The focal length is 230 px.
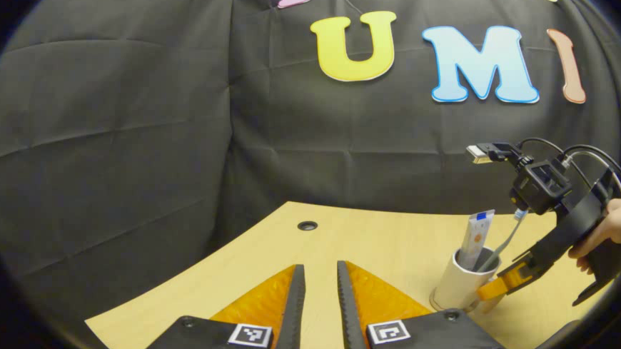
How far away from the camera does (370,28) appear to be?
27.99 inches

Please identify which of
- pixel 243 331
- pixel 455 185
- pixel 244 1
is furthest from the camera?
pixel 244 1

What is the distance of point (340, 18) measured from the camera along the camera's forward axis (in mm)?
750

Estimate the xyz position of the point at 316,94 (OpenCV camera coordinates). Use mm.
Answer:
(23, -358, 853)

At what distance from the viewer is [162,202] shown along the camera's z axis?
0.818m

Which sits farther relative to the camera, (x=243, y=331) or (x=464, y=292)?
(x=464, y=292)

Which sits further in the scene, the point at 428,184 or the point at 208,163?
the point at 208,163

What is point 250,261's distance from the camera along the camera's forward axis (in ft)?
1.661

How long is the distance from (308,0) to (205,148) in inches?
37.78

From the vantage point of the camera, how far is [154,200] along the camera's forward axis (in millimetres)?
784

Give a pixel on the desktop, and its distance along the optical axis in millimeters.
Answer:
(357,241), 604 millimeters

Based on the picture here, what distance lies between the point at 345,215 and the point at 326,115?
0.430 meters

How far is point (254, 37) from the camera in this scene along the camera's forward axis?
3.058ft

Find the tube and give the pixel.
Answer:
(476, 233)

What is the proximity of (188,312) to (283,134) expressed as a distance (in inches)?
31.51

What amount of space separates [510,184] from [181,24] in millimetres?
1587

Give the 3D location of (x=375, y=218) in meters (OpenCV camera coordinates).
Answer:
(0.221, 0.170, 0.742)

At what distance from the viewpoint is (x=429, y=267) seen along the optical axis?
0.445 m

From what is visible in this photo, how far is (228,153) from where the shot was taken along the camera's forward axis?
42.53 inches
